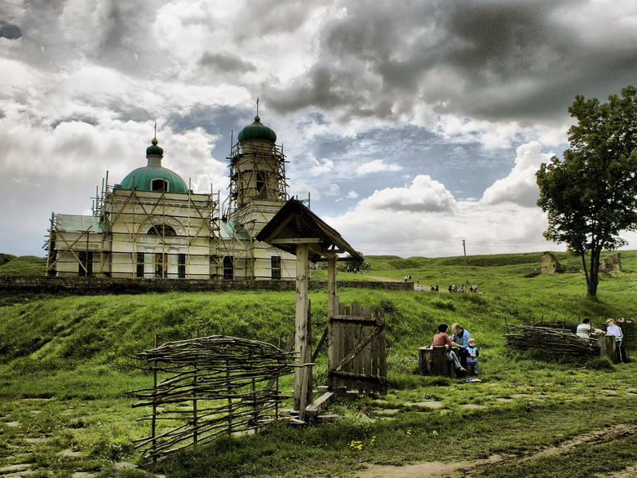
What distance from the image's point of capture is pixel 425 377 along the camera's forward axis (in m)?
12.2

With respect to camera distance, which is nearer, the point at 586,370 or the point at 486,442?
the point at 486,442

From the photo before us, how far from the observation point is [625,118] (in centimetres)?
2841

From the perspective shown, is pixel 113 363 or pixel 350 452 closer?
pixel 350 452

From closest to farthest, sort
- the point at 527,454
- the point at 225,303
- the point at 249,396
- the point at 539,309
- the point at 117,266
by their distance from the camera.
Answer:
the point at 527,454 → the point at 249,396 → the point at 225,303 → the point at 539,309 → the point at 117,266

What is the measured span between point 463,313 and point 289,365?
18777 millimetres

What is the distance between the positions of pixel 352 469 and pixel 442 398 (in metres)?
4.77

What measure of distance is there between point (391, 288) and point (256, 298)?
35.2ft

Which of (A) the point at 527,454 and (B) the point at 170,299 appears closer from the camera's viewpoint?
(A) the point at 527,454

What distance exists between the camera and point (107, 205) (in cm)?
3549

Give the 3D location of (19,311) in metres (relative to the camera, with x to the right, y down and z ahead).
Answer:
(-14.24, 3.45, 22.99)

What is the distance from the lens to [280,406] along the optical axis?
29.6 feet

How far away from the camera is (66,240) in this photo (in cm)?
3289

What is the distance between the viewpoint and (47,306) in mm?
22789

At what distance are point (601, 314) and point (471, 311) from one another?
9.28 m

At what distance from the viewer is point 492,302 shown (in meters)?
27.6

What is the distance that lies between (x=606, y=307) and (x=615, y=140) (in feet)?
34.3

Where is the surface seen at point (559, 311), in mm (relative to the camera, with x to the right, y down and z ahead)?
(14640, 4398, 27990)

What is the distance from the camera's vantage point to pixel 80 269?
109ft

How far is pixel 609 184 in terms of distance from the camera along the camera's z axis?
2843 centimetres

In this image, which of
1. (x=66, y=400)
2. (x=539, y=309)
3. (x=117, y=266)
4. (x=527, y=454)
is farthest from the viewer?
(x=117, y=266)

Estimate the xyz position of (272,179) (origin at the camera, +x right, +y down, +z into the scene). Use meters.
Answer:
(-4.34, -5.71, 44.99)

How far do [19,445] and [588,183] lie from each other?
1219 inches
